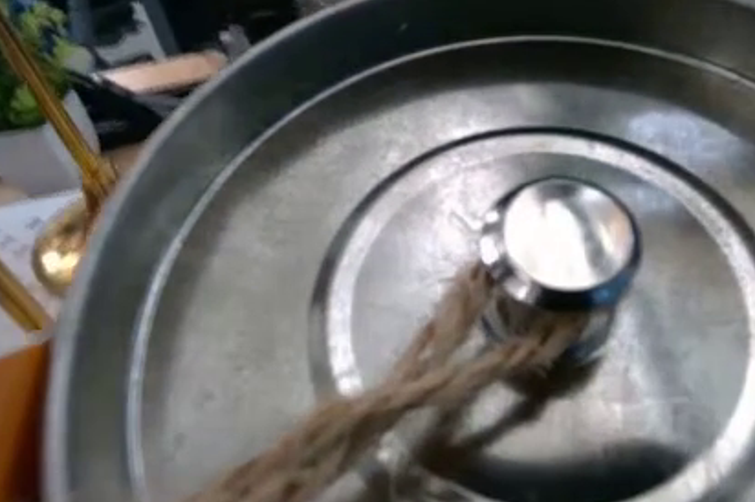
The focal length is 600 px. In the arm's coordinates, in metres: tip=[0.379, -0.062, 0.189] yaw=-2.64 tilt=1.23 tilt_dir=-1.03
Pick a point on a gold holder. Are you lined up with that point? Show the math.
Gold holder: pixel (57, 251)
Going straight down, the gripper lands at: (530, 434)
Gap right in the image ≈ -0.164 m
Gap up in the image ≈ 0.089 m
Image right, in the arm's axes = (cos(yaw), sin(yaw)) = (cos(-2.64), sin(-2.64)) = (-0.877, -0.481)
Image up, in the arm's axes = (-sin(yaw), cos(yaw)) = (0.481, -0.877)
Move = gap right * image right + gap up * image up = -0.164 * (-0.877, -0.481) + 0.089 * (0.481, -0.877) = (0.187, 0.001) m
Target = tip + move = (0.379, -0.062) + (0.187, 0.001) = (0.566, -0.061) m
Distance to move = sqrt(0.187^2 + 0.001^2) = 0.187 m
Lined up (within 0.02 m)? 0.187 >= 0.02, so no
